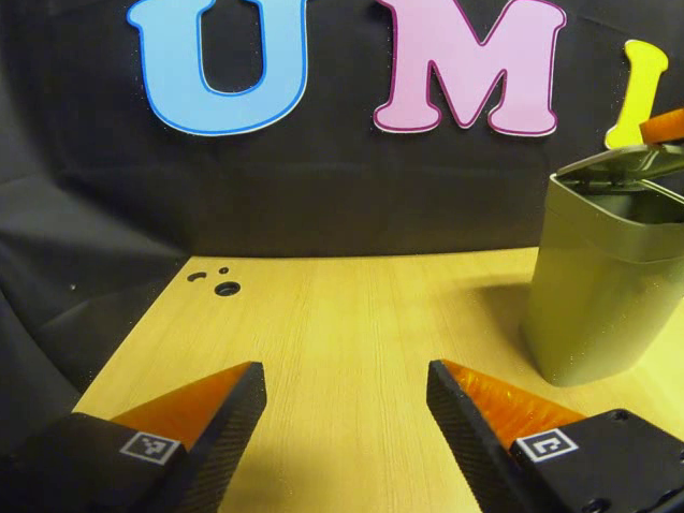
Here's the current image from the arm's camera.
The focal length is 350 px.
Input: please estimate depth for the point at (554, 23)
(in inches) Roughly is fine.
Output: 15 inches
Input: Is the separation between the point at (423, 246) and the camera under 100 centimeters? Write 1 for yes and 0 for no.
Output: 1
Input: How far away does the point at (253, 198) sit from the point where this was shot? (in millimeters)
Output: 604 millimeters
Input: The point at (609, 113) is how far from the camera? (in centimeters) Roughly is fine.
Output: 46 centimeters
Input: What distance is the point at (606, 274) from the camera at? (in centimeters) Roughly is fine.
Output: 29 centimeters
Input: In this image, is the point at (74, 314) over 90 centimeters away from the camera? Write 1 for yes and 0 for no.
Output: 0
